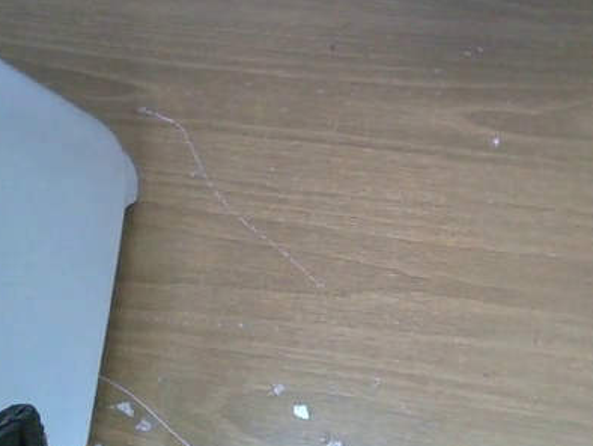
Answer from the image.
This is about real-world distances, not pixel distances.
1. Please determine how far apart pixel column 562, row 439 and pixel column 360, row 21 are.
Just about 19.3 cm.
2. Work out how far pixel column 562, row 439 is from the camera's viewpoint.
23.0 cm or so.
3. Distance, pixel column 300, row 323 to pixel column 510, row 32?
It comes to 15.1 cm.
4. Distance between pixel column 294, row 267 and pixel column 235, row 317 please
3.4 cm or so.
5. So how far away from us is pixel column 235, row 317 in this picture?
Around 26.0 cm.
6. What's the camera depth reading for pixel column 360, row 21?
It's roughly 25.4 cm from the lens.
